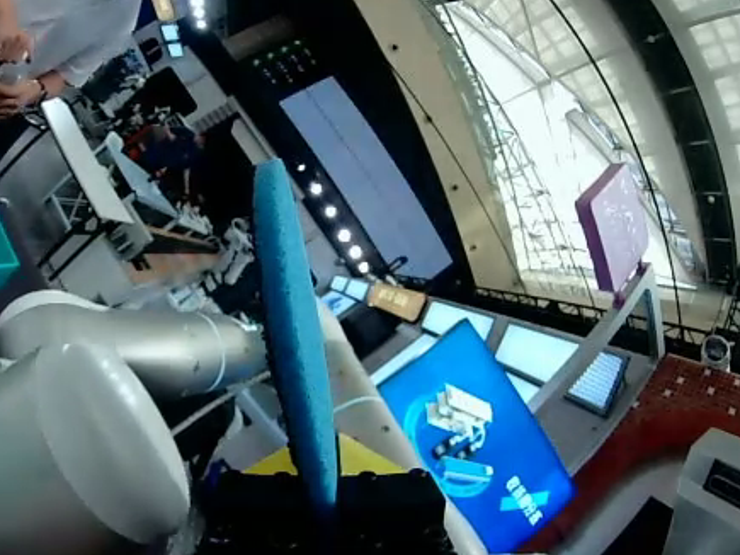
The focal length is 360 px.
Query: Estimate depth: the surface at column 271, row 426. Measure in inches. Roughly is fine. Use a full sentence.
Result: The surface at column 271, row 426 is at a depth of 78 in.
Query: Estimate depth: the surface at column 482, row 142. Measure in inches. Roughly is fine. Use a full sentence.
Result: The surface at column 482, row 142 is at a depth of 227 in.
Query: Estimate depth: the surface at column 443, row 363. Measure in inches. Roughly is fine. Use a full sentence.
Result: The surface at column 443, row 363 is at a depth of 54 in.
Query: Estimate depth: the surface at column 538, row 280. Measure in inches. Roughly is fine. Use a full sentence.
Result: The surface at column 538, row 280 is at a depth of 211 in.
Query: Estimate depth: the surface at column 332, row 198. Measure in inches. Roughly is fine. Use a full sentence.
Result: The surface at column 332, row 198 is at a depth of 256 in.
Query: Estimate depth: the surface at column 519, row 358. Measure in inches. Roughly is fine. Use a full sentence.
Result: The surface at column 519, row 358 is at a depth of 131 in.
